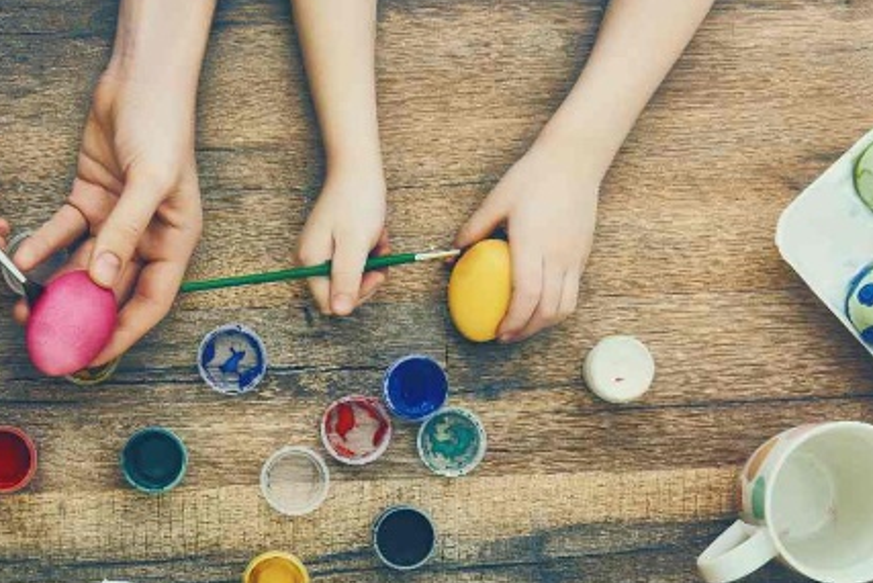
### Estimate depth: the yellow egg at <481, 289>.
It's 782 mm away.

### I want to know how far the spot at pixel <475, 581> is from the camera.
814 mm or so.

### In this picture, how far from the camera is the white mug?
807 mm, roughly.

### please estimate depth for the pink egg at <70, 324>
The depth is 746 mm.

